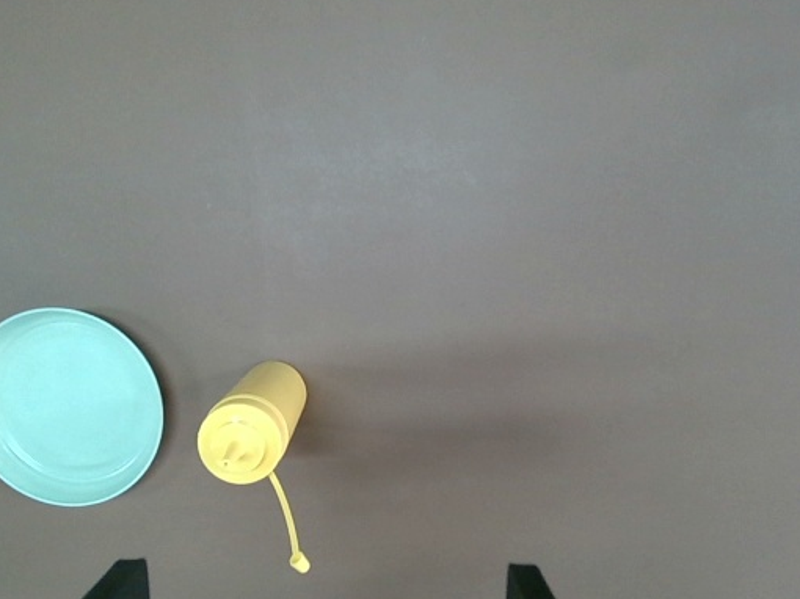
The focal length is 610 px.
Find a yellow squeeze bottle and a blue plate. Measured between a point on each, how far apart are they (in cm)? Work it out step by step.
Yellow squeeze bottle: pixel (247, 432), depth ≈ 43.2 cm
Blue plate: pixel (61, 395), depth ≈ 60.2 cm
Offset across the image ≈ 22.1 cm
Depth offset = 60.2 − 43.2 = 17.0 cm
Straight-line distance = √(offset across the image² + depth offset²) = √(22.1² + 17.0²) = 27.9 cm
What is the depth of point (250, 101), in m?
0.55
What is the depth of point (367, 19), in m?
0.53
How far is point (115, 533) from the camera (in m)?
0.63
